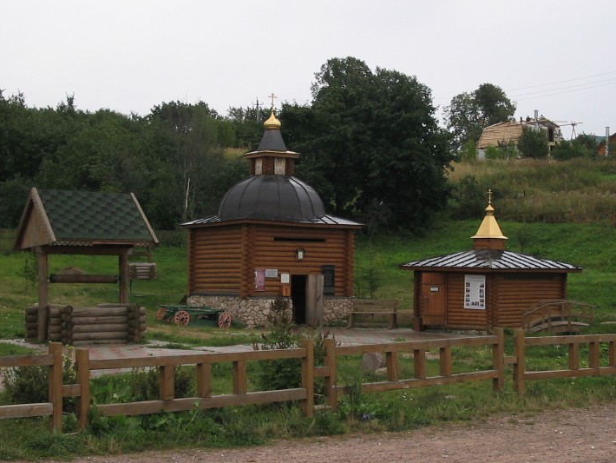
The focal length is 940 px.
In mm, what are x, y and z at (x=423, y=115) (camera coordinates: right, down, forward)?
(6468, -6445, 52596)

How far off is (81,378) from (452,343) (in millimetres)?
5684

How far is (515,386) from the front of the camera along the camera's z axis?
48.1 feet

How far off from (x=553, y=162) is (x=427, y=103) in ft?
47.3

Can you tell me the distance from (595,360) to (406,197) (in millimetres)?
37070

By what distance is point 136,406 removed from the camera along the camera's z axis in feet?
35.0

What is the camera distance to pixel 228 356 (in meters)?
11.5

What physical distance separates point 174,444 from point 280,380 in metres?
2.26

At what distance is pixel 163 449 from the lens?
1038 centimetres

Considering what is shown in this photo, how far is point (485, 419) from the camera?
13.1 metres

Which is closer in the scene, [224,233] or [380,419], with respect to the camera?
[380,419]

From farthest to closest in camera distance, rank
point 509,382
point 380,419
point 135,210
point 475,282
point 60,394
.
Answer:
1. point 475,282
2. point 135,210
3. point 509,382
4. point 380,419
5. point 60,394

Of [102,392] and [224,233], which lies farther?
[224,233]

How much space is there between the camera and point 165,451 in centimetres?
1031

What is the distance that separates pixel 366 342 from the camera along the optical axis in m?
24.7

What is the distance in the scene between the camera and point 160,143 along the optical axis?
63.1 meters

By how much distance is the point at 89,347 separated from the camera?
2126cm

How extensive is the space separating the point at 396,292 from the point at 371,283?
158 inches

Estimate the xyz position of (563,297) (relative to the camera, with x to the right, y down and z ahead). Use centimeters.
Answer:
(808, 209, 2991)

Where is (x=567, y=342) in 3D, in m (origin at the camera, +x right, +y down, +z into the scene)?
(4.11, 1.76, 14.96)

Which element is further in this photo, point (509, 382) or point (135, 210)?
point (135, 210)

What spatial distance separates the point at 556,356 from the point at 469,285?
24.3 ft

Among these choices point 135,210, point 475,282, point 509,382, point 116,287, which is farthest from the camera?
point 116,287
